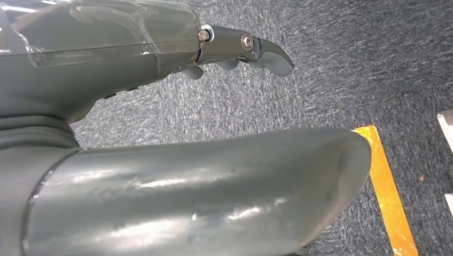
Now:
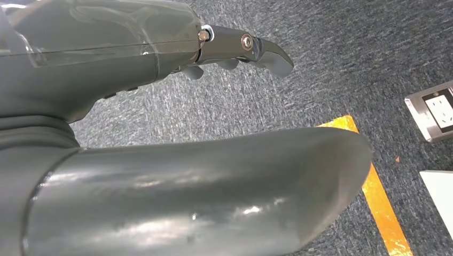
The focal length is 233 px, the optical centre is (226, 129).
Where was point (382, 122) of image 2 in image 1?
[409, 137]
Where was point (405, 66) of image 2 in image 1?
[442, 79]
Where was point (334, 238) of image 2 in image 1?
[343, 250]
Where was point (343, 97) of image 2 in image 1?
[369, 106]
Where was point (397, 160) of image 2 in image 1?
[421, 178]
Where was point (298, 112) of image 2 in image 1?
[318, 117]
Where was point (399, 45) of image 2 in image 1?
[439, 55]
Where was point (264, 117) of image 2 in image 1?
[282, 117]
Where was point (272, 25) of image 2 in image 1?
[300, 22]
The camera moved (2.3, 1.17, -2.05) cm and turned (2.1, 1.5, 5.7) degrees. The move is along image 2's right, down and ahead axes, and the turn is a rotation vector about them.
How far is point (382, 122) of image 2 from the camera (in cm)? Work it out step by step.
Same point in image 1: (409, 137)
Lens distortion: small
Corrected for the turn = (409, 137) rotated by (-2.1, -1.5, -5.7) degrees = (400, 128)
Parallax in x = 400 - 382 = 18 px
Pixels from centre = 400 - 226 = 174 px
Depth = (focal length × move right - pixels from centre × move ahead) / parallax = (233 × 2.3 - 174 × (-2.05)) / 18 = (535.9 - (-356.7)) / 18 = 892.6 / 18 = 49.6 cm
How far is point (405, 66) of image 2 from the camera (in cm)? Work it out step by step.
Same point in image 1: (442, 79)
Lens distortion: small
Corrected for the turn = (442, 79) rotated by (-2.1, -1.5, -5.7) degrees = (424, 69)
Parallax in x = 424 - 405 = 19 px
Pixels from centre = 424 - 226 = 198 px
Depth = (focal length × move right - pixels from centre × move ahead) / parallax = (233 × 2.3 - 198 × (-2.05)) / 19 = (535.9 - (-405.9)) / 19 = 941.8 / 19 = 49.6 cm
